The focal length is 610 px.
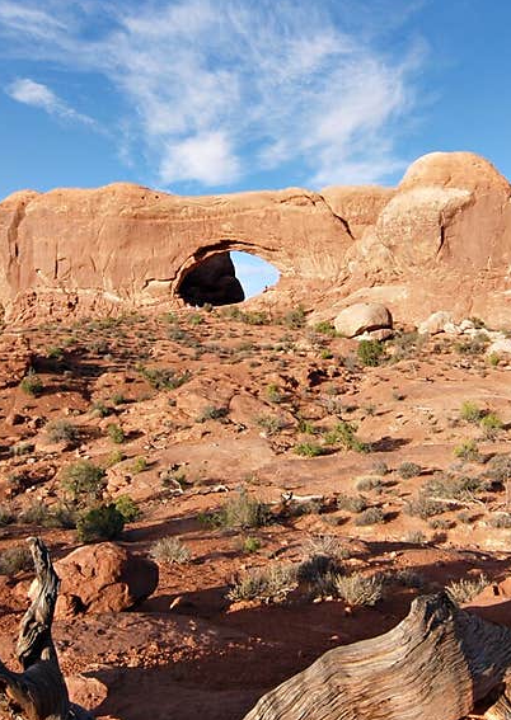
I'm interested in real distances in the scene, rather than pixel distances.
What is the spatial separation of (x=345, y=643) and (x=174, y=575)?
2561 mm

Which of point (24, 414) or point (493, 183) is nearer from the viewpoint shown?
point (24, 414)

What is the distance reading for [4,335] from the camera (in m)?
25.7

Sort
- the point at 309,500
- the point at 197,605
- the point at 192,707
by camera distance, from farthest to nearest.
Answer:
1. the point at 309,500
2. the point at 197,605
3. the point at 192,707

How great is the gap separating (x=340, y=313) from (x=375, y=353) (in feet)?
15.2

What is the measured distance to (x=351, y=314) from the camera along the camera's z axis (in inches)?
978

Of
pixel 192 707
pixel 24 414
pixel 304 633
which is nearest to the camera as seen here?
pixel 192 707

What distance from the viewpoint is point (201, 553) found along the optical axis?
7.92 m

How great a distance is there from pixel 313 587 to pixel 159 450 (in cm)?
850

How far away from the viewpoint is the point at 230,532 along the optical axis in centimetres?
902

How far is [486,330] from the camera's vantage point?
77.3 feet

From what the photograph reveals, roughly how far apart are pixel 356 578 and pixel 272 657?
1.52 metres

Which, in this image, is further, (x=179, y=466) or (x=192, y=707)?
(x=179, y=466)

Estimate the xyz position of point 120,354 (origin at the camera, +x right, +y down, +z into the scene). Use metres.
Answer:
(-4.63, -0.10, 21.81)

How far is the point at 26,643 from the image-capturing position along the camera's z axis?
133 inches

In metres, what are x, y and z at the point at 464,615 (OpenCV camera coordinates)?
(1.23, 1.50, 3.44)

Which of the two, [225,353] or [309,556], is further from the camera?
[225,353]

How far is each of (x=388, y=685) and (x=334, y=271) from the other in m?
25.9

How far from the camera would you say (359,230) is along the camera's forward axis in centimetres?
2813

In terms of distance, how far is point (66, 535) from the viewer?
367 inches

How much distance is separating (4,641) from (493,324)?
22.9 meters

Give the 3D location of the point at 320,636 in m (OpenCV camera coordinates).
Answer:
(0.57, 2.37, 5.07)

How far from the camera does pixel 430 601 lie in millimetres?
3215
